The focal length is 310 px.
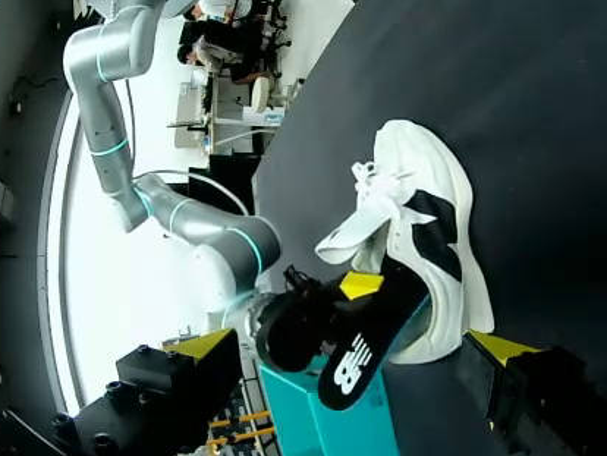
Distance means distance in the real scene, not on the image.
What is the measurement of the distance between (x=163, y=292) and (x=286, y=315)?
3.003m

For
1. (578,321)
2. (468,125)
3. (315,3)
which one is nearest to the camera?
(578,321)

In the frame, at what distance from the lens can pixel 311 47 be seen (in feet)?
8.231

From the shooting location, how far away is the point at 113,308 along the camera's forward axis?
8.804ft

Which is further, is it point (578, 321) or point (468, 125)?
point (468, 125)

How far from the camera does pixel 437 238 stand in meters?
0.287

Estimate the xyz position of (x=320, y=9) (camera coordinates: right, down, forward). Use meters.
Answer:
(0.079, -1.991, 2.326)

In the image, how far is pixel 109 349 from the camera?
2.545 m

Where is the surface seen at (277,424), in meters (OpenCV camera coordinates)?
(-0.088, 0.528, 0.717)

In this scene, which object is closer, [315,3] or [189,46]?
[315,3]

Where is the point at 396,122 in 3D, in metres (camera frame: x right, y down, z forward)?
(0.112, -0.131, 0.354)

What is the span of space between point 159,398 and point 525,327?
1.060 ft

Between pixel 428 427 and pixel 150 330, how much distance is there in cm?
305.1

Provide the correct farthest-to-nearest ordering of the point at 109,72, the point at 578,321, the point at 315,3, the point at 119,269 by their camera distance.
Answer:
the point at 119,269 > the point at 315,3 > the point at 109,72 > the point at 578,321

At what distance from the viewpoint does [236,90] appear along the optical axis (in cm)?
339.5

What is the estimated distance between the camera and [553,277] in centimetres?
21.7

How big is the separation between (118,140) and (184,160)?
10.075 feet

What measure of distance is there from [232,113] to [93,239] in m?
2.088

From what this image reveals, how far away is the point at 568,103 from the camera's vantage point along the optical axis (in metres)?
0.185

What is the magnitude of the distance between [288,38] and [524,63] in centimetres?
348.2

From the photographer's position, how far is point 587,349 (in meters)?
0.176

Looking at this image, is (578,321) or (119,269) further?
(119,269)

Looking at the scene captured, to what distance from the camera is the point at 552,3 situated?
0.548 feet
